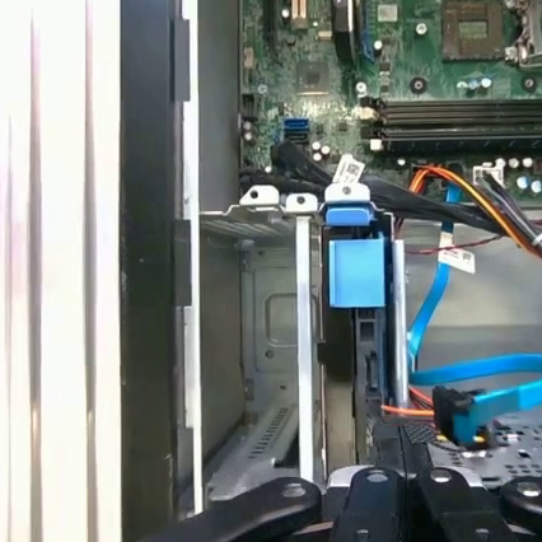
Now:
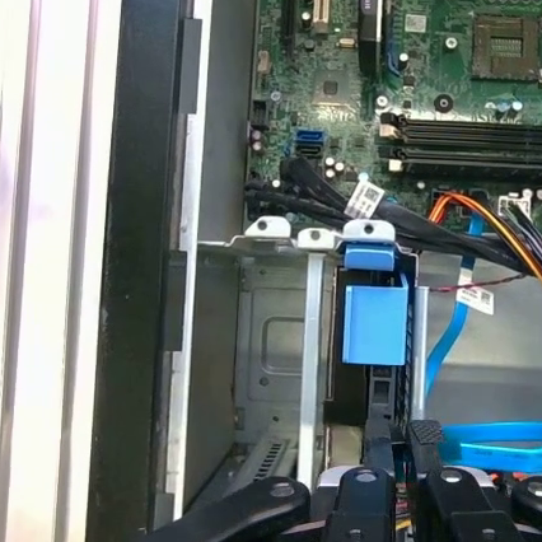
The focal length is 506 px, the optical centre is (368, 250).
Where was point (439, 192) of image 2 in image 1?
[418, 167]
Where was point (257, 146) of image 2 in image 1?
[248, 136]
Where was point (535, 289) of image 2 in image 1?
[513, 252]
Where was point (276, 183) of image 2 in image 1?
[268, 169]
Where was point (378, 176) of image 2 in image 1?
[362, 157]
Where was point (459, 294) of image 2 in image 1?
[441, 255]
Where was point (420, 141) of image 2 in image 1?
[398, 122]
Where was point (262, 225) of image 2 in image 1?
[254, 194]
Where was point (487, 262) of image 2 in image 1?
[465, 226]
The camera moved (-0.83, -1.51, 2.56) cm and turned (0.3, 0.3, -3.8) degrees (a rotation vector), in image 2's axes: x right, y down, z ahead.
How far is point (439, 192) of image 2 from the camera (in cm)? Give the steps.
Match in image 1: (418, 167)
Lens distortion: small
Without the rotation = (418, 167) rotated by (-0.3, -0.3, 3.8) degrees = (421, 173)
Parallax in y = 173 - 192 = -19 px
Pixels from centre = 173 - 250 = -77 px
Depth = (focal length * move down - pixels from centre * move ahead) / parallax = (506 * (-1.51) - (-77) * 2.56) / (-19) = (-764.06 - (-197.12)) / (-19) = -566.94 / (-19) = 29.8 cm
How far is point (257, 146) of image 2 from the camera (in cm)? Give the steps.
Match in image 1: (248, 136)
Lens distortion: small
Without the rotation = (248, 136) rotated by (-0.3, -0.3, 3.8) degrees = (253, 131)
Parallax in y = 131 - 146 = -15 px
Pixels from centre = 131 - 250 = -119 px
Depth = (focal length * move down - pixels from centre * move ahead) / parallax = (506 * (-1.51) - (-119) * 2.56) / (-15) = (-764.06 - (-304.64)) / (-15) = -459.42 / (-15) = 30.6 cm
